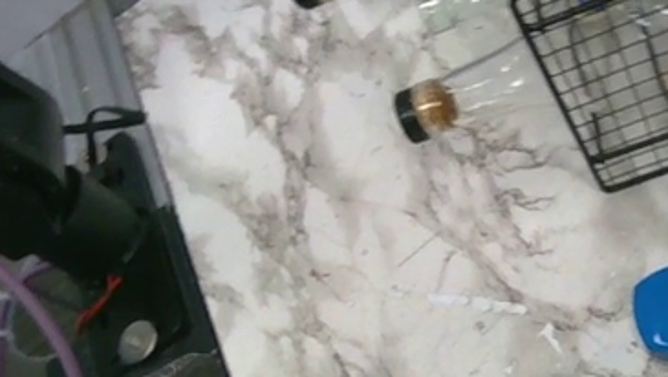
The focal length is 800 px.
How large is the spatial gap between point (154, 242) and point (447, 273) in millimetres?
227

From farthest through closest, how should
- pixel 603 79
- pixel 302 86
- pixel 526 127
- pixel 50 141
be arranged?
1. pixel 302 86
2. pixel 50 141
3. pixel 526 127
4. pixel 603 79

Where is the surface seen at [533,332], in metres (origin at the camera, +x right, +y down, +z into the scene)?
(0.102, 0.073, 0.391)

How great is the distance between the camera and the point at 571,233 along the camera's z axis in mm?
406

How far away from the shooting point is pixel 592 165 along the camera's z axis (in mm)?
387

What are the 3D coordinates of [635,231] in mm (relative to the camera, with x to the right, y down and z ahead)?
(154, 21, 387)

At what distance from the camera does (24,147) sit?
18.92 inches

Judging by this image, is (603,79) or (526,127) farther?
(526,127)

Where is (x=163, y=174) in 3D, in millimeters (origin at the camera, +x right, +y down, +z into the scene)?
(-119, -8, 610)

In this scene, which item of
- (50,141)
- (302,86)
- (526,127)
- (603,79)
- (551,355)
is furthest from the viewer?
(302,86)

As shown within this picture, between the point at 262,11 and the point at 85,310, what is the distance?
0.841ft

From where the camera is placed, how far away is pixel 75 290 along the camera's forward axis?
1.922ft

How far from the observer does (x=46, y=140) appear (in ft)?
1.640

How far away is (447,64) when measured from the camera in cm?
51.6

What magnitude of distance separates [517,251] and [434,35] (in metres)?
0.179

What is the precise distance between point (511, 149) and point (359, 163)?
0.104 m

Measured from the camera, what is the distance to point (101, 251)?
55.2 centimetres

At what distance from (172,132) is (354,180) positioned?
0.180m

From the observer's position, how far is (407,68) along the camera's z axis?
1.745 feet

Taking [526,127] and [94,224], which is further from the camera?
[94,224]

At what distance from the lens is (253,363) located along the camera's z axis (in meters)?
0.480

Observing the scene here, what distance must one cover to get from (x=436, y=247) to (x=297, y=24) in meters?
0.239

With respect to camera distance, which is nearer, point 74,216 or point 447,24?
point 447,24
